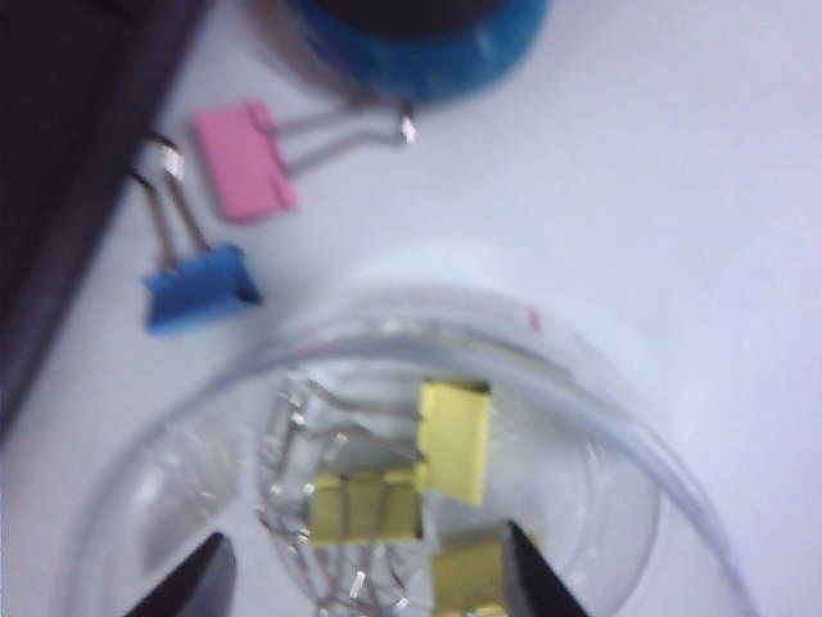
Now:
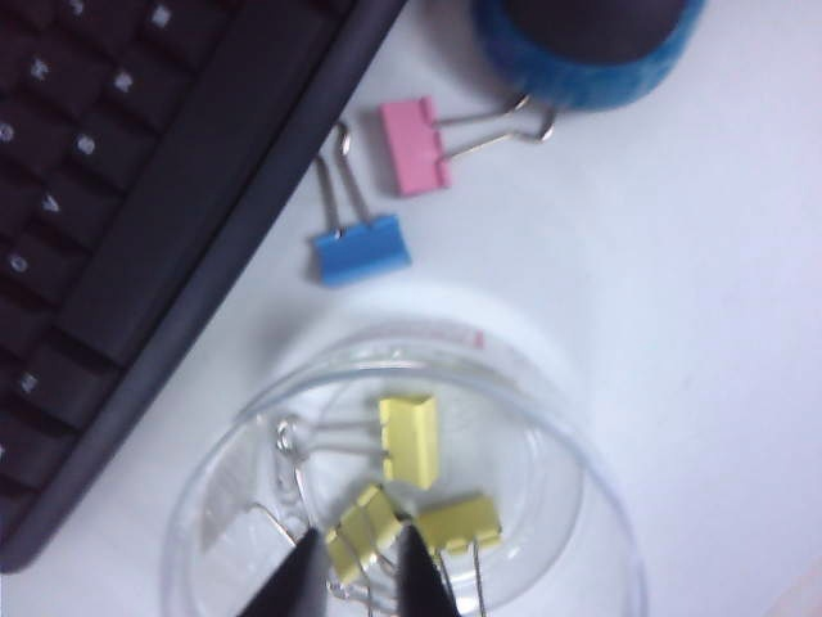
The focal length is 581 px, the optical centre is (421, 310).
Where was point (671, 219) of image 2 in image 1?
[563, 224]
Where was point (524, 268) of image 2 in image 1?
[392, 296]
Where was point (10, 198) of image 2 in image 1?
out of view
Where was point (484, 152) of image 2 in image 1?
[331, 159]
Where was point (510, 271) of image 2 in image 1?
[376, 302]
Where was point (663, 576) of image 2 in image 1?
out of view
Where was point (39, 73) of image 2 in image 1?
out of view
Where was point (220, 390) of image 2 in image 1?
[66, 458]
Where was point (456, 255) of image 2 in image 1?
[311, 286]
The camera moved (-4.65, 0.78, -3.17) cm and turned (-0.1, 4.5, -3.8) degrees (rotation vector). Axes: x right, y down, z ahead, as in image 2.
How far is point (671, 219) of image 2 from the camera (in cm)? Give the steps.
Same point in image 1: (563, 224)
Lens distortion: small
Without the rotation = (563, 224) rotated by (0.1, -4.5, 3.8) degrees = (521, 232)
Disparity in x = 521 − 671 = -150 px
Pixels from centre = 521 − 421 = 100 px
Depth = (focal length × move right − pixels from centre × move ahead) / disparity = (581 × (-4.65) − 100 × (-3.17)) / (-150) = (-2701.65 − (-317)) / (-150) = -2384.65 / (-150) = 15.9 cm
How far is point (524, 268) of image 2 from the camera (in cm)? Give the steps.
Same point in image 1: (392, 296)
Lens distortion: small
Without the rotation = (392, 296) rotated by (0.1, -4.5, 3.8) degrees = (347, 291)
Disparity in x = 347 − 524 = -177 px
Pixels from centre = 347 − 421 = -74 px
Depth = (focal length × move right − pixels from centre × move ahead) / disparity = (581 × (-4.65) − (-74) × (-3.17)) / (-177) = (-2701.65 − 234.58) / (-177) = -2936.23 / (-177) = 16.6 cm
